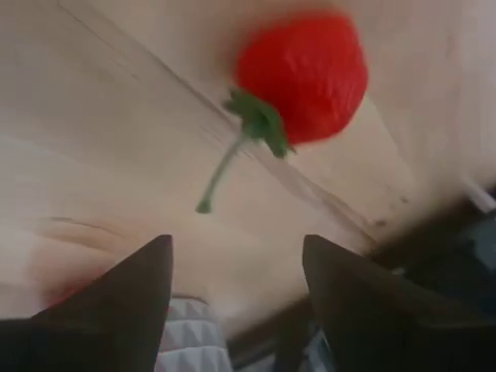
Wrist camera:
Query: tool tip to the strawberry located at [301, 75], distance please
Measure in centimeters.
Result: 5.4
